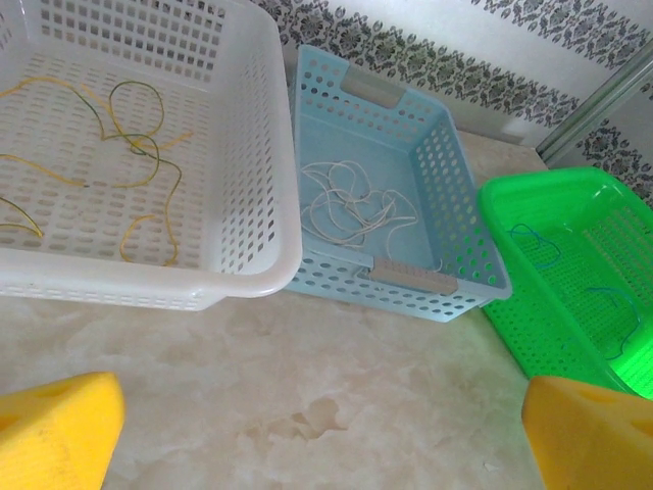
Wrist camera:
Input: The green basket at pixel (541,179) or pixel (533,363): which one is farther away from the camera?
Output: The green basket at pixel (541,179)
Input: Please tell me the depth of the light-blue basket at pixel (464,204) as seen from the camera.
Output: About 43.5 cm
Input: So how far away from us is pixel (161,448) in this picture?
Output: About 25.0 cm
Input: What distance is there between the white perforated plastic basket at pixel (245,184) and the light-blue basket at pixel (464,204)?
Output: About 24.3 cm
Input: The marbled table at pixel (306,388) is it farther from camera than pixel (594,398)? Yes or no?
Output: Yes
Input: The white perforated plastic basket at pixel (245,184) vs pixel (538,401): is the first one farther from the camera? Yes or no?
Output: Yes
